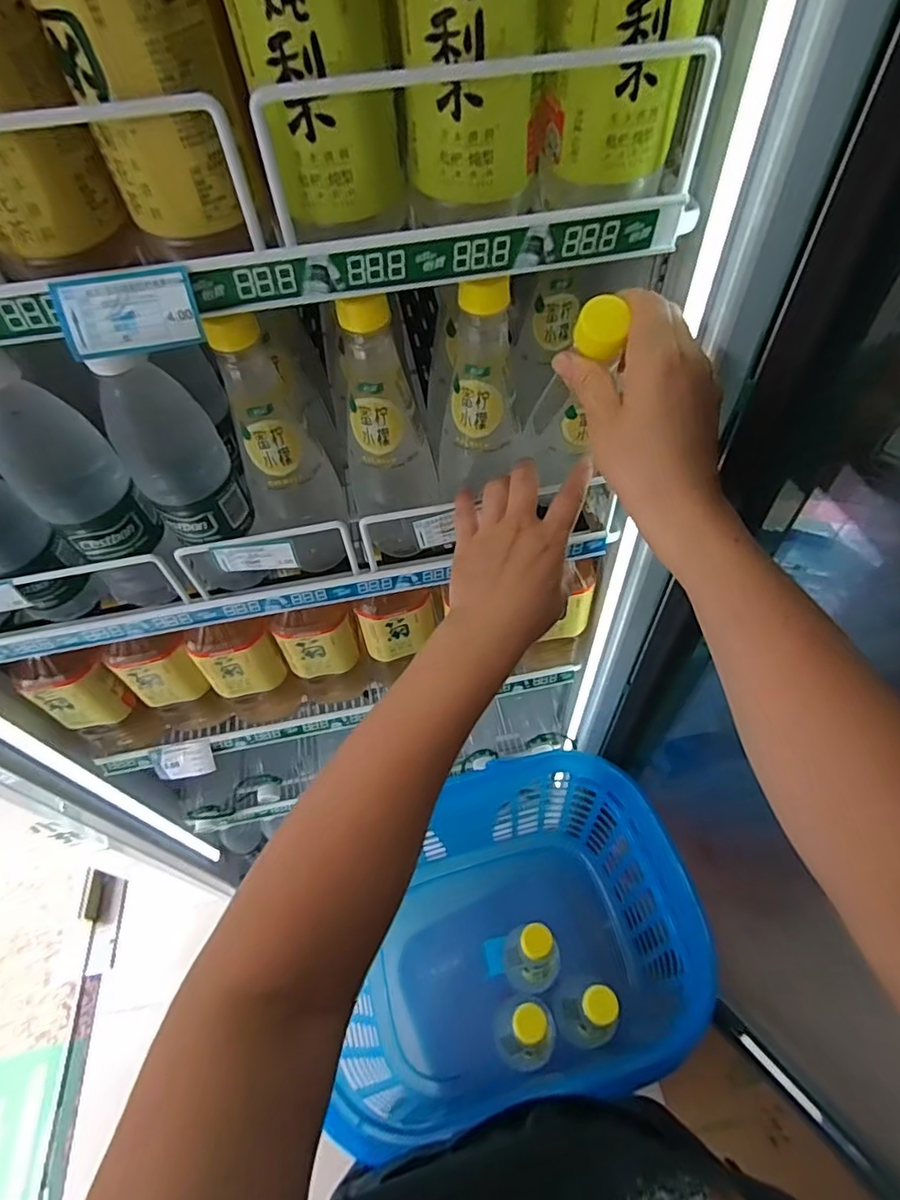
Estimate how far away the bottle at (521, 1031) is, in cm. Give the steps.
Opposite edges: (526, 1000), (526, 1072)
True size ≈ 7.5 cm
Apparent size = 1072 − 1000 = 72 px
Focal length ≈ 570 px
Distance = focal length × true size / apparent size = 570 × 7.5 / 72 = 59.4 cm
